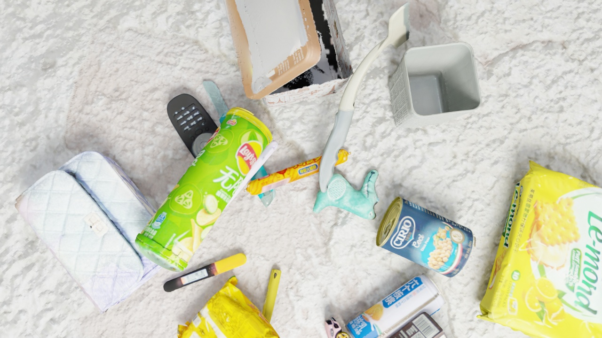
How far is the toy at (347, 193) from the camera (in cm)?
62.0
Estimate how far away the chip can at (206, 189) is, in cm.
55.5
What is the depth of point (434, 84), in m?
0.548
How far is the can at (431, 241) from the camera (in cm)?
59.3
